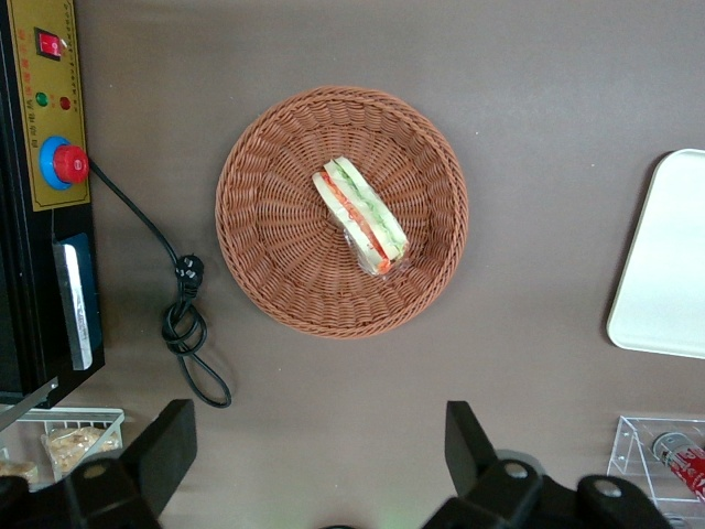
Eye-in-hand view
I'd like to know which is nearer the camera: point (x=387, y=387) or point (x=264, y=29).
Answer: point (x=264, y=29)
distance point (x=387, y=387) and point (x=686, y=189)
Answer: 461mm
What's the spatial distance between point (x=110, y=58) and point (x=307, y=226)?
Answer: 305mm
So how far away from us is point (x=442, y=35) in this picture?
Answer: 492mm
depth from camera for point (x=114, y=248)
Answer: 564mm
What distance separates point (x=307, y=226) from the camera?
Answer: 539mm
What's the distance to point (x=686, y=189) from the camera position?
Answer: 527mm
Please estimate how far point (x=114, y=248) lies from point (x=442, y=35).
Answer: 491mm
